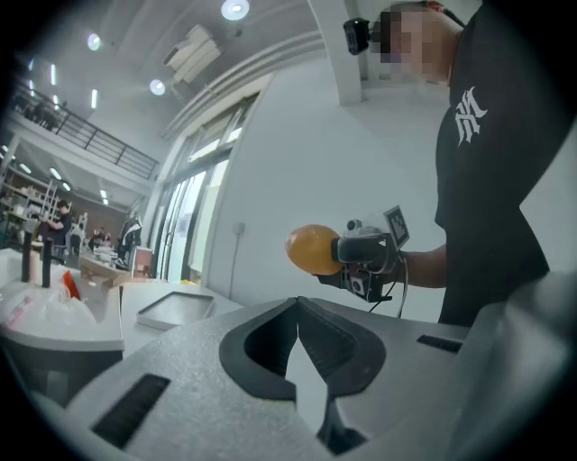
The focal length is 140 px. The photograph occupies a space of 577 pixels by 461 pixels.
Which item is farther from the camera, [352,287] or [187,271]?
[187,271]

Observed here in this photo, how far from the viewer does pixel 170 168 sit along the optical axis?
3.616 meters

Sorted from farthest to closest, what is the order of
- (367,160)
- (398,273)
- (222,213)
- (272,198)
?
(222,213), (272,198), (367,160), (398,273)

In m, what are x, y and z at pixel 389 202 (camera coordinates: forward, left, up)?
(0.644, -0.546, 0.150)

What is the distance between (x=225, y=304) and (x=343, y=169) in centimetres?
110.3

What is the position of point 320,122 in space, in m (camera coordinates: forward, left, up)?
(0.994, -0.268, 0.933)

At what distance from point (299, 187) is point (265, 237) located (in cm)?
41.6

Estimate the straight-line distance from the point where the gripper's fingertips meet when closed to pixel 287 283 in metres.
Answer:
0.721

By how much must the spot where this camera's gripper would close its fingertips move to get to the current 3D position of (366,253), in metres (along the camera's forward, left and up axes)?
(0.029, -0.078, 0.026)

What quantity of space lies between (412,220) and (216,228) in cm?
146.2

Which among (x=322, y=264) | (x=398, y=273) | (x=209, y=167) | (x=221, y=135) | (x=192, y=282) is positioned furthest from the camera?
(x=221, y=135)

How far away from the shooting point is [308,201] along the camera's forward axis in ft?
2.802

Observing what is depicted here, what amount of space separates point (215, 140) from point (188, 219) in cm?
215.1

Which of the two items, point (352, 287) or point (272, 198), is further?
point (272, 198)

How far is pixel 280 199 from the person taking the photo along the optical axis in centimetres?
95.0

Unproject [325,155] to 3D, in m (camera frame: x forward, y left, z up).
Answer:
(0.890, -0.253, 0.534)

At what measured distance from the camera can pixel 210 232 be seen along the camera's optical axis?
1181 millimetres

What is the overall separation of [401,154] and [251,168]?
47.47 inches

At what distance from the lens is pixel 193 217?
6.414 feet

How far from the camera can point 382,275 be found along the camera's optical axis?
18.5 centimetres

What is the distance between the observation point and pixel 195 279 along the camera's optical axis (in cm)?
168.0

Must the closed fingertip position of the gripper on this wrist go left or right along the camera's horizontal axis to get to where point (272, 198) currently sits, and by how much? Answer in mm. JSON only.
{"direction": "left", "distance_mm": 134}

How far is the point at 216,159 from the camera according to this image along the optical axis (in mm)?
2223

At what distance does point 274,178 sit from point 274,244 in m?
0.522

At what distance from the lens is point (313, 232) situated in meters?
0.165

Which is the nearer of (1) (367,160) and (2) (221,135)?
(1) (367,160)

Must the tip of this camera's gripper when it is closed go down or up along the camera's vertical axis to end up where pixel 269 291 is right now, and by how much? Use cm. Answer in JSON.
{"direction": "down", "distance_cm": 34.2}
